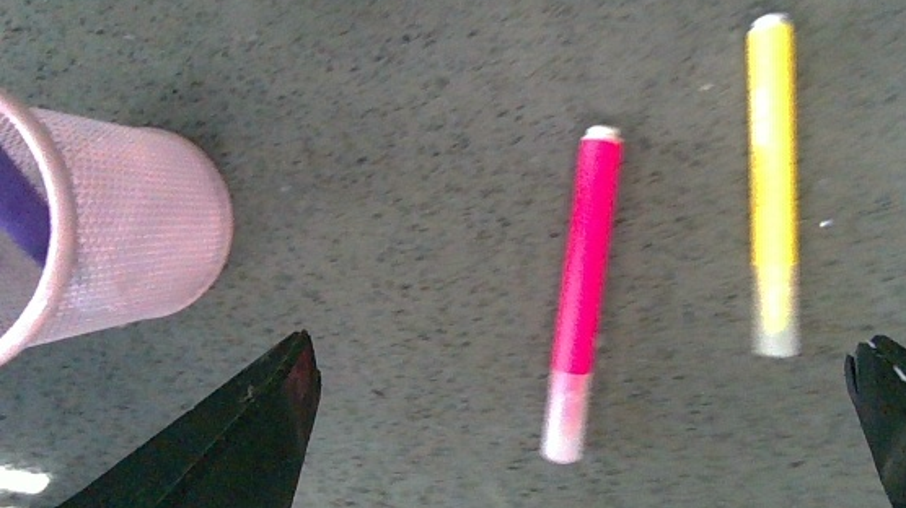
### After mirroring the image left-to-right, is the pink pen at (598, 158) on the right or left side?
left

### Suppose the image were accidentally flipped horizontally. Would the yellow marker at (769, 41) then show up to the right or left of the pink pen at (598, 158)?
left

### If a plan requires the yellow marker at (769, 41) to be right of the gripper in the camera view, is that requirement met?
yes

